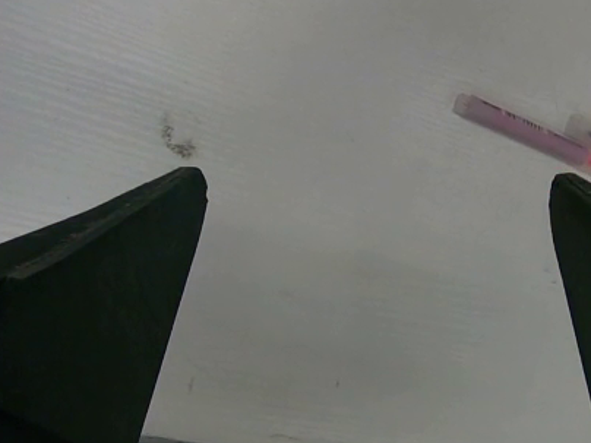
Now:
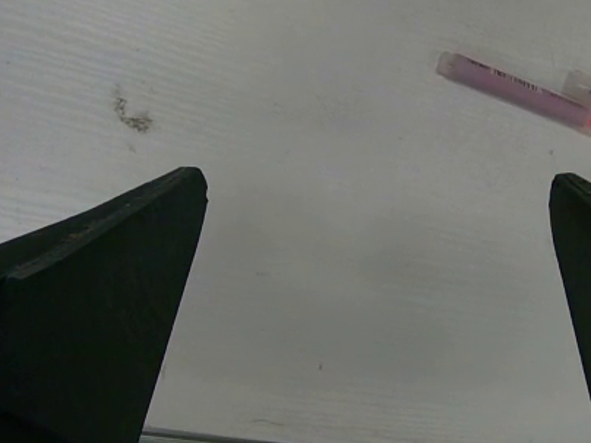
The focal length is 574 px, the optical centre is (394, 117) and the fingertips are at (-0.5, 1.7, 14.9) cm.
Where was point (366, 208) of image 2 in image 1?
[385, 235]
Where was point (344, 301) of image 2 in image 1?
[361, 323]
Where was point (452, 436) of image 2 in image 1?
out of view
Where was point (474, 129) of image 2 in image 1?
[485, 164]
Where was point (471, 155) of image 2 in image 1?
[482, 188]
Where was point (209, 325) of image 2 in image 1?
[235, 342]
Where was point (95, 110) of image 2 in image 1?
[144, 136]
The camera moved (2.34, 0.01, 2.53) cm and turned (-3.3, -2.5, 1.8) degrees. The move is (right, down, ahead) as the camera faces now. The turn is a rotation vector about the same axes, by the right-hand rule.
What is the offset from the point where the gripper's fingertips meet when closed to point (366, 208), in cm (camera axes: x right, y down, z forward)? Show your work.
In image 1: (385, 235)
Lens distortion: small
With the camera's turn undone = (385, 235) rotated by (3.3, 2.5, -1.8) degrees = (413, 201)
Disparity in x = 413 − 366 = 47 px
Pixels from centre = 413 − 394 = 19 px
Depth = (focal length × move right − pixels from centre × move ahead) / disparity = (574 × 2.34 − 19 × 2.53) / 47 = (1343.16 − 48.07) / 47 = 1295.09 / 47 = 27.6 cm
Right of the camera = (x − centre x) × depth / focal length = (366 − 394) × 27.6 / 574 = -1.3 cm
Down from the camera = (y − centre y) × depth / focal length = (208 − 117) × 27.6 / 574 = 4.4 cm
Offset = (right, down, depth) − fingertips = (-1.3, 4.4, 27.6) − (-0.5, 1.7, 14.9) = (-0.8, 2.7, 12.7) cm
Between the fingers? no
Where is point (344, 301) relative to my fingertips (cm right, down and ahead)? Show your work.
In image 1: (361, 323)
Lens distortion: small
With the camera's turn undone = (361, 323) rotated by (3.3, 2.5, -1.8) degrees = (392, 287)
Disparity in x = 392 − 344 = 48 px
Pixels from centre = 392 − 394 = -2 px
Depth = (focal length × move right − pixels from centre × move ahead) / disparity = (574 × 2.34 − (-2) × 2.53) / 48 = (1343.16 − (-5.06)) / 48 = 1348.22 / 48 = 28.1 cm
Right of the camera = (x − centre x) × depth / focal length = (344 − 394) × 28.1 / 574 = -2.4 cm
Down from the camera = (y − centre y) × depth / focal length = (301 − 117) × 28.1 / 574 = 9.0 cm
Offset = (right, down, depth) − fingertips = (-2.4, 9.0, 28.1) − (-0.5, 1.7, 14.9) = (-1.9, 7.3, 13.2) cm
Between the fingers? no
